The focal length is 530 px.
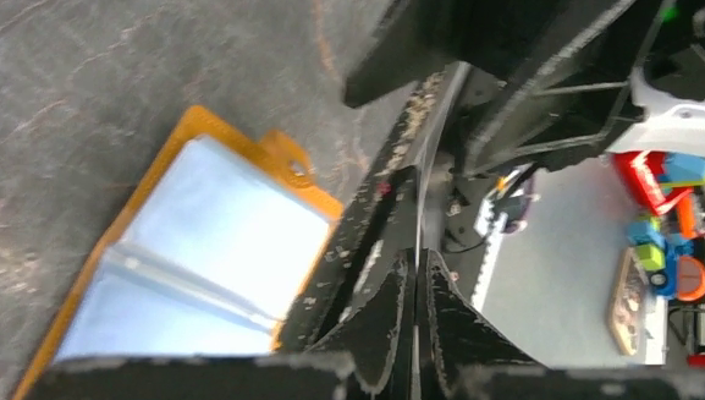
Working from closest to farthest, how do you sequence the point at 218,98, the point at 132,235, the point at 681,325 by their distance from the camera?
the point at 132,235
the point at 218,98
the point at 681,325

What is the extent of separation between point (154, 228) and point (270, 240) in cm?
5.6

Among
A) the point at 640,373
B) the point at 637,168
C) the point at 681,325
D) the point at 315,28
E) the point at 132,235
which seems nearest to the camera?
the point at 640,373

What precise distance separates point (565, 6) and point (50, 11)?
22.5 centimetres

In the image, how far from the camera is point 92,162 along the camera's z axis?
0.842 feet

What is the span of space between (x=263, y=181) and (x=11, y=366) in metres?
0.124

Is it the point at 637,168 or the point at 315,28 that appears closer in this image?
the point at 315,28

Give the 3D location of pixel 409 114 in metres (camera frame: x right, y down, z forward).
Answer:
(0.048, -0.071, 0.435)

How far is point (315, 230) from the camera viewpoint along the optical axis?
297mm

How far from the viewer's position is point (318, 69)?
14.46 inches

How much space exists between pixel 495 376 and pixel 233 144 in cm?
25.1

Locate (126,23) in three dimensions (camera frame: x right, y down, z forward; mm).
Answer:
(-112, -88, 280)

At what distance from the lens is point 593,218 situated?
65.8 cm

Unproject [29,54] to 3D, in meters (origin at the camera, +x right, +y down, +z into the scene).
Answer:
(-0.138, -0.063, 0.248)

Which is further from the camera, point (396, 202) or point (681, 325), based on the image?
point (681, 325)

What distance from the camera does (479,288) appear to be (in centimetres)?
44.4

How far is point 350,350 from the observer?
7.9 cm

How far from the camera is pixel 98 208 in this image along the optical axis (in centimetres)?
25.4

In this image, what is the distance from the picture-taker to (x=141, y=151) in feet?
0.894

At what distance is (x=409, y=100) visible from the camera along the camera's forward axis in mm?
436

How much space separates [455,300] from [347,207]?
0.261 m

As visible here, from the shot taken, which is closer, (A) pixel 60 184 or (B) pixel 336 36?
(A) pixel 60 184

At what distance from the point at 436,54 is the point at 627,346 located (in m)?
0.574
